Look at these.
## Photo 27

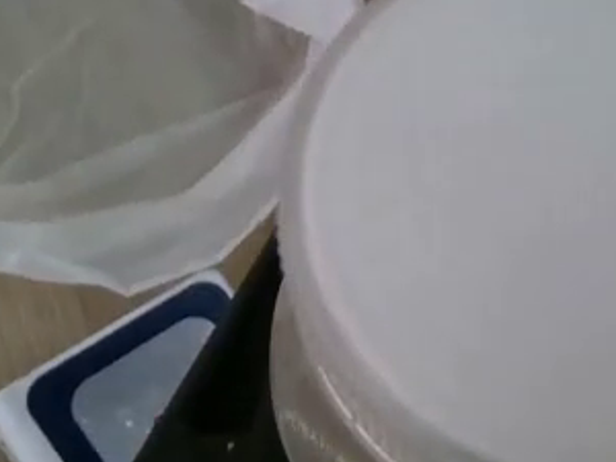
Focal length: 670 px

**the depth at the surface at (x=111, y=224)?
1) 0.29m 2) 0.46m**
1

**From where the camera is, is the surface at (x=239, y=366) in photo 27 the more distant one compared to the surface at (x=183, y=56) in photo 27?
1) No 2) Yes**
1

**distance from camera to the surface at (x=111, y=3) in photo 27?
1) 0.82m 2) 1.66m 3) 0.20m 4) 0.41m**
4

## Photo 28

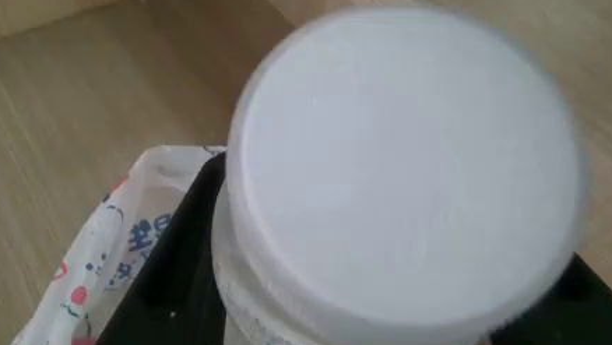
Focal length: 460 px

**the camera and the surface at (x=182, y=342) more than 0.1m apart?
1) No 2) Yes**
1

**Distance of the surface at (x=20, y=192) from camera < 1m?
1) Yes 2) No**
1

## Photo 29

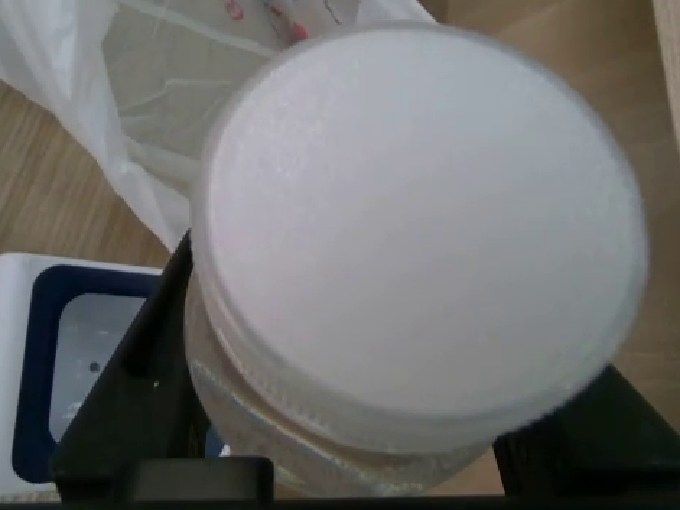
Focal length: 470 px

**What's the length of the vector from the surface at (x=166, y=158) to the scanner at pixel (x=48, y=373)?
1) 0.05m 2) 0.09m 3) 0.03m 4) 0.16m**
4

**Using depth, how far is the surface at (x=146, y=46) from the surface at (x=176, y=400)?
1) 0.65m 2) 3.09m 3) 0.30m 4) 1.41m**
3

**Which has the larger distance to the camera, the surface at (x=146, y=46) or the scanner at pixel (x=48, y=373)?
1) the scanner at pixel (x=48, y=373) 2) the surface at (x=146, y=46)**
2

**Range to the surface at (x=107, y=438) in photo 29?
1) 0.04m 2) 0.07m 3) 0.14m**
2

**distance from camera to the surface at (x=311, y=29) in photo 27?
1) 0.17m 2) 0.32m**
2

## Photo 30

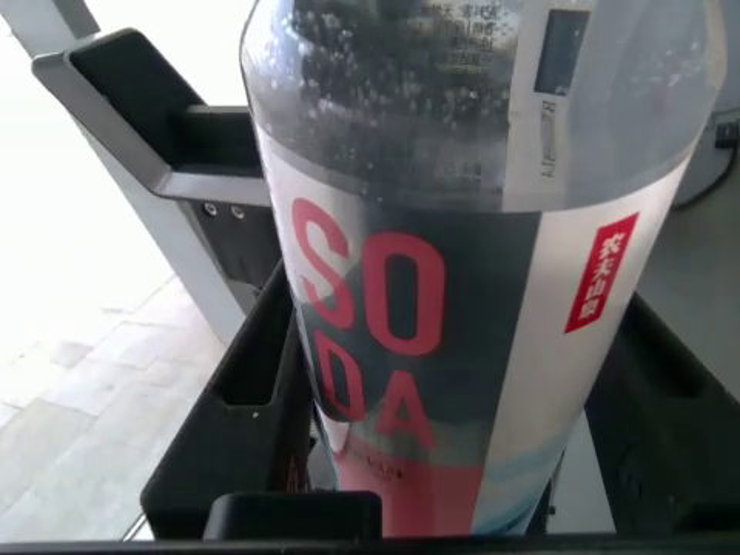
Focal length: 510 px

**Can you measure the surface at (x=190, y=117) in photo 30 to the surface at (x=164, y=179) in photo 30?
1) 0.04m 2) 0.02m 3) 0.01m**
1

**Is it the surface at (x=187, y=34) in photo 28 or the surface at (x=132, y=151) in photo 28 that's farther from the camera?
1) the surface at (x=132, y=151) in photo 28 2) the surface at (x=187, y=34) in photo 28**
2

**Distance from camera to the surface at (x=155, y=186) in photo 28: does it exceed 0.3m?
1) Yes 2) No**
1

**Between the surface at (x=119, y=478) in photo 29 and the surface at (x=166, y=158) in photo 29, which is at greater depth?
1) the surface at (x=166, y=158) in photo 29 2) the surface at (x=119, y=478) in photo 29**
1

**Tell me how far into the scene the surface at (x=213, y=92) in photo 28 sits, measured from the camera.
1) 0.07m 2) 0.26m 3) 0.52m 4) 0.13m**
3

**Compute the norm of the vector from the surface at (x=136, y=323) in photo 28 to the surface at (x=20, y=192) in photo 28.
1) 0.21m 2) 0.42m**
2

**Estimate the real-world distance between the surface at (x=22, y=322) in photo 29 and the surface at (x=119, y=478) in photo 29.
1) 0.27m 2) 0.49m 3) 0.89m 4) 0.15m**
4

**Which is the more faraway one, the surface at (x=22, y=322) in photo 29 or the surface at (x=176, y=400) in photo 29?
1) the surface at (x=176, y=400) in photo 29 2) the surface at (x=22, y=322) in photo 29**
2

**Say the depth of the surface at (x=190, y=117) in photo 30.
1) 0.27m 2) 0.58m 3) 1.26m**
1

